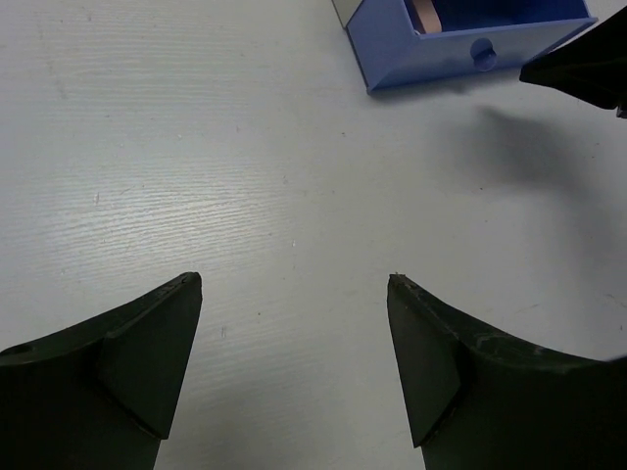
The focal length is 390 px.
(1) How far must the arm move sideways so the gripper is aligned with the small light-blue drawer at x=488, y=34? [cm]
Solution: 15.2 centimetres right.
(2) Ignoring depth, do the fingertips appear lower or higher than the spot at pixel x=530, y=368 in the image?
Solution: In the image, the fingertips appear higher than the spot at pixel x=530, y=368.
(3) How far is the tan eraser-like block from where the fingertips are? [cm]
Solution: The tan eraser-like block is 30.5 centimetres away.
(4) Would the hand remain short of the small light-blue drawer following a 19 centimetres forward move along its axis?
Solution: yes
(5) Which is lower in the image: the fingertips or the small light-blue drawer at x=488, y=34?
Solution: The fingertips are lower in the image.
